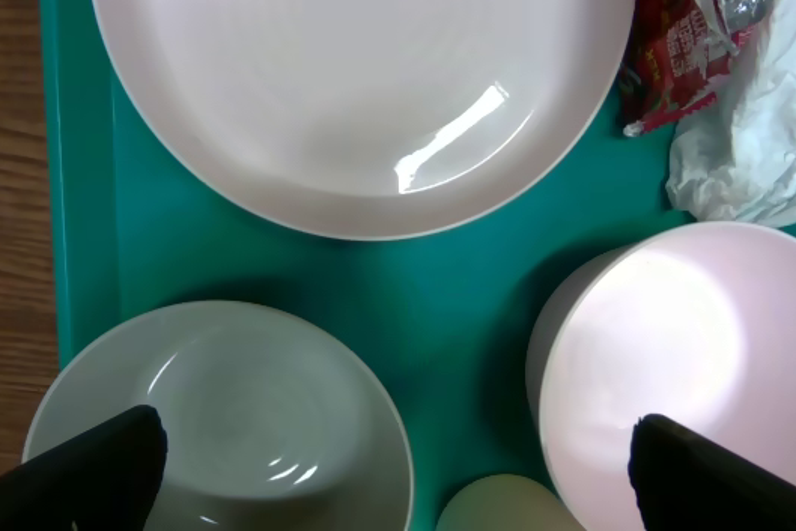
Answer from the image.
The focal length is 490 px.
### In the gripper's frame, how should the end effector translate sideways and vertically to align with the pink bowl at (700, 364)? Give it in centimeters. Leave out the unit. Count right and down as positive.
(12.9, 5.8)

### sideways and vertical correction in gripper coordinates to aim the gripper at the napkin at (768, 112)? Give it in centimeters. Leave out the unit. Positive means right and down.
(12.6, -4.5)

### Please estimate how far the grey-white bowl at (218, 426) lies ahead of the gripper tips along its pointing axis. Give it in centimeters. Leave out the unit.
7.3

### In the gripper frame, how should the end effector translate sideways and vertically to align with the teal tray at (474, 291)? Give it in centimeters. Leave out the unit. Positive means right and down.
(3.1, 2.6)

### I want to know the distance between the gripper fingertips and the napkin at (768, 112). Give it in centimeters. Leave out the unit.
16.7

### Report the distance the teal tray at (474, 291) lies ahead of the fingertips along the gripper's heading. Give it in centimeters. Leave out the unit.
10.2

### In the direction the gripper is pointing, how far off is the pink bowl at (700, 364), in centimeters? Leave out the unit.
9.6

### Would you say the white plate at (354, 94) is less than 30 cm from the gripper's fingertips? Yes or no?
Yes

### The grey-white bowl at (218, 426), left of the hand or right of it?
left

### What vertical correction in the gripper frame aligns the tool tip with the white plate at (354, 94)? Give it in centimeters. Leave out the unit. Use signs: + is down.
-4.8

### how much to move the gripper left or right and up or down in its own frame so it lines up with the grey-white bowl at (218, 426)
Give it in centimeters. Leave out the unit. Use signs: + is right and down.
(-7.1, 7.1)

